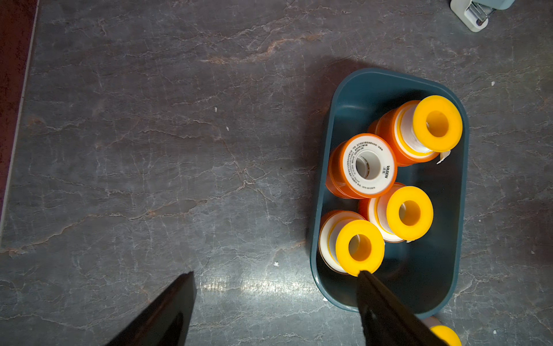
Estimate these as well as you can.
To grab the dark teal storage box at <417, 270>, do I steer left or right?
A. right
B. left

A.

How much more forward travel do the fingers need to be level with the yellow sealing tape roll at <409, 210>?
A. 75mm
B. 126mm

B.

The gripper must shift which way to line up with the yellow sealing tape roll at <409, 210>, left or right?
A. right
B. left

A.

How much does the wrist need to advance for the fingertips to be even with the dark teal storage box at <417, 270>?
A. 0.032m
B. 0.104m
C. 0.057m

B.

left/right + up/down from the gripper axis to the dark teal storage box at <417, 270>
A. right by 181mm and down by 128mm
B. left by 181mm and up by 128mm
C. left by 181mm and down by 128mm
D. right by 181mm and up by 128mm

A.

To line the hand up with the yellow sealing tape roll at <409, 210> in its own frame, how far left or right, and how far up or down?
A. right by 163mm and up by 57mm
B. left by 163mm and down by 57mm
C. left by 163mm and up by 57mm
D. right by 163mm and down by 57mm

D.

